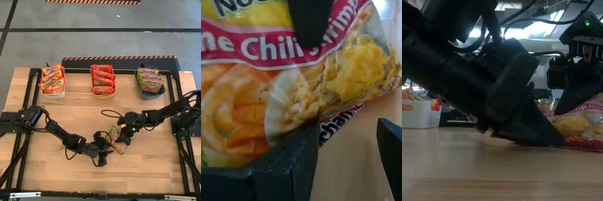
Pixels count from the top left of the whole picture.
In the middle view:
Q1. Could you work out how far sideways the hand must move to line up with the noodle packet at 270,70? Roughly is fine.
A1. left: 3cm

Q2. Distance of the noodle packet at 270,70 from the lens? Roughly is fine.
A2. ~8cm

Q3. For the gripper to line up with the noodle packet at 270,70, what vertical move in the tool frame is needed? Roughly is fine.
A3. up: 3cm

